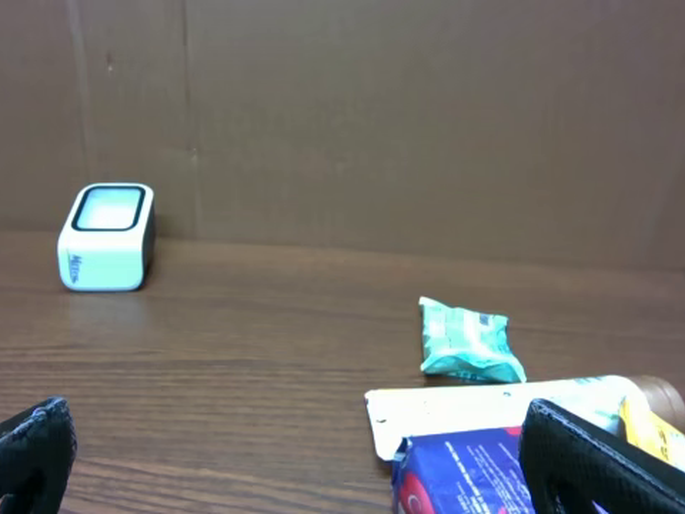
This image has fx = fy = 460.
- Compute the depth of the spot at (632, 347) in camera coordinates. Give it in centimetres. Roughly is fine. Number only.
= 48
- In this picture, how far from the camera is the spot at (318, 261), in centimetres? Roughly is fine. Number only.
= 60
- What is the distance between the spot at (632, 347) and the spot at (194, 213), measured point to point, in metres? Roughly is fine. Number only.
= 0.53
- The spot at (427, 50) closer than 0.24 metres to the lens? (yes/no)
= No
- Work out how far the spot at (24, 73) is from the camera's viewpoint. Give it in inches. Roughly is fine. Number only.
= 21
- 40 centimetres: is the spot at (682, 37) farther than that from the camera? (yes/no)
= Yes
